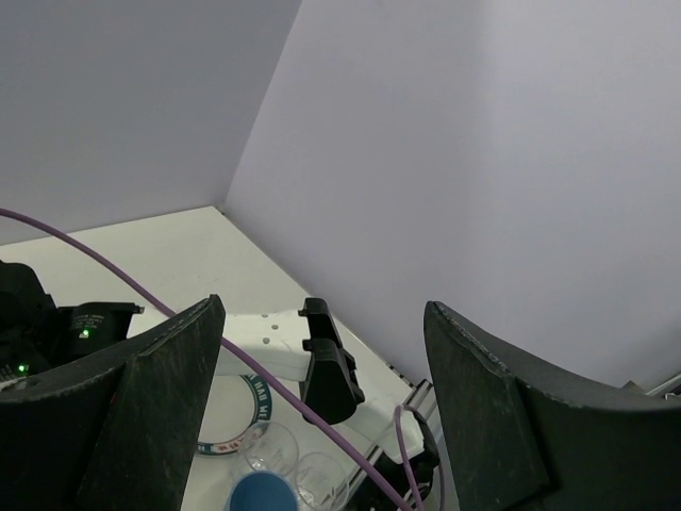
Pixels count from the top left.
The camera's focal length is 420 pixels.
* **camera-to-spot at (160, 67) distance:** 74.0 centimetres
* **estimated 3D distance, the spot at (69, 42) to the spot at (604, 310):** 97.6 centimetres
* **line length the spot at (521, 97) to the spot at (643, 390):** 56.3 centimetres
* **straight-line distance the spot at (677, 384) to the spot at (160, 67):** 104.2 centimetres
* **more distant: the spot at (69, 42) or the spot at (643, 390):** the spot at (643, 390)
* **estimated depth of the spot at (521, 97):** 72.4 centimetres
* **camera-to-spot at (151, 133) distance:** 82.2 centimetres
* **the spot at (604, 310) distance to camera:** 74.4 centimetres
